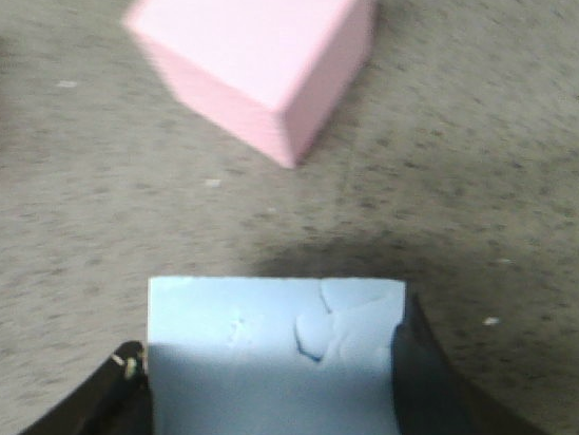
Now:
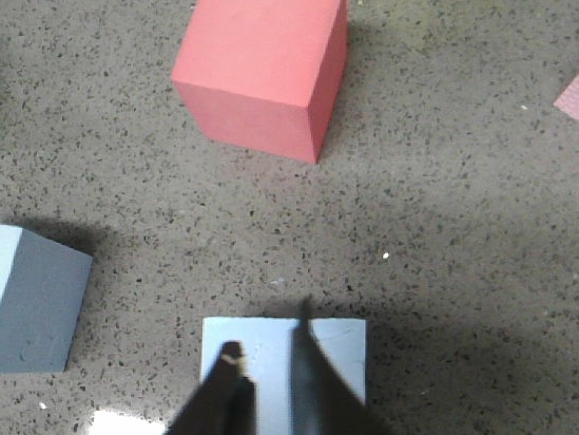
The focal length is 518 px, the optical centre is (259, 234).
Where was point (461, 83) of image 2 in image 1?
[96, 89]
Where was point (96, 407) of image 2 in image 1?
out of view
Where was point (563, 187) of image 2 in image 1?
[196, 191]
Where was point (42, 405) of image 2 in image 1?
out of view
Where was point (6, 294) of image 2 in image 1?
out of view
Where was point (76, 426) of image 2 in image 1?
out of view
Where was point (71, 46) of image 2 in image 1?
out of view
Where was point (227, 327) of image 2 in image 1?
moved
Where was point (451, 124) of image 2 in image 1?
[87, 135]
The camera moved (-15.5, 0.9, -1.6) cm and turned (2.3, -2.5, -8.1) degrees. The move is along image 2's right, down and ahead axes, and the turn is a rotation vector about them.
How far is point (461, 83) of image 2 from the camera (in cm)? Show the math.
Same point in image 1: (96, 89)
Lens distortion: small
With the camera's turn undone = (96, 89) rotated by (-2.3, 2.5, 8.1) degrees = (142, 93)
Parallax in x = 142 − 461 = -319 px
Pixels from centre = 142 − 259 = -117 px
Depth = (focal length × move right − pixels from centre × move ahead) / parallax = (518 × (-15.5) − (-117) × (-1.6)) / (-319) = (-8029 − 187.2) / (-319) = -8216.2 / (-319) = 25.8 cm
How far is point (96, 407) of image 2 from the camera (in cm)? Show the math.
Same point in image 1: out of view, so can't triangulate
Depth ≈ 24.9 cm
